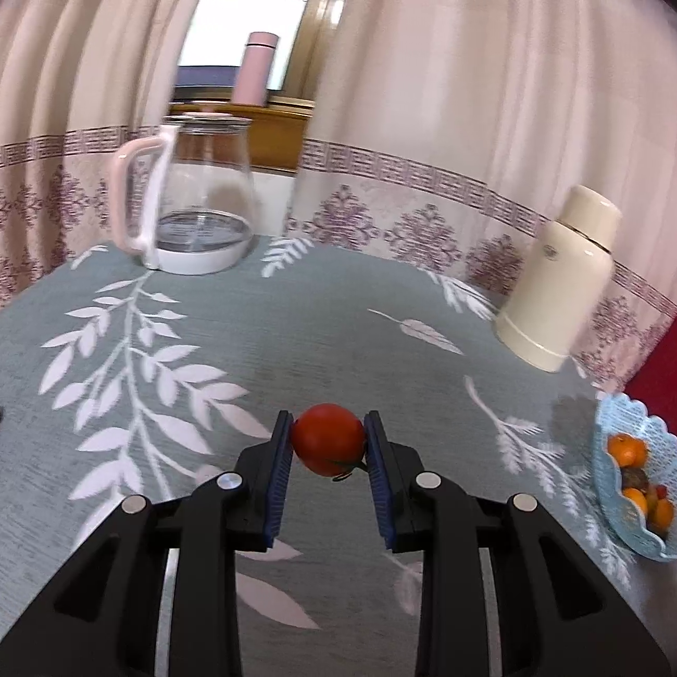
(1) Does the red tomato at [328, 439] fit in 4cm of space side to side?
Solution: yes
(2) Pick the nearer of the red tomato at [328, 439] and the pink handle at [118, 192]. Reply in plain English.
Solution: Between the red tomato at [328, 439] and the pink handle at [118, 192], the one that comes first in depth is the red tomato.
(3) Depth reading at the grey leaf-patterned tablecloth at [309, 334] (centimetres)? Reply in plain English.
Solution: Looking through the camera, the grey leaf-patterned tablecloth at [309, 334] is about 30cm away.
